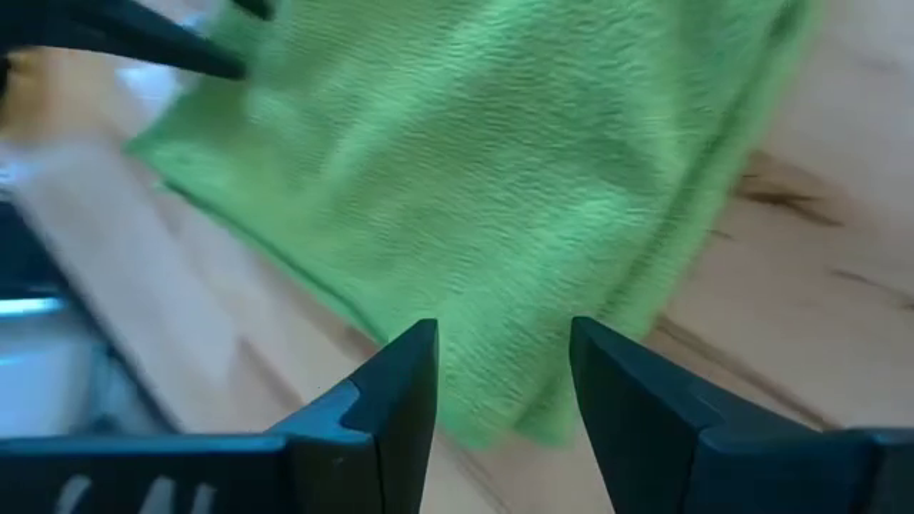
1. How much more must the gripper move forward for its fingers to be level with the green towel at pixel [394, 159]? (Unit: mm) No need to be exact. Just the number.
69
2. Up-down offset from the TCP line to the green towel, per the wrist camera? (Unit: mm) No need to be exact. Just the number. Positive means down.
-31
3. In which lateral direction, left or right, does the green towel sit relative to the gripper?
left
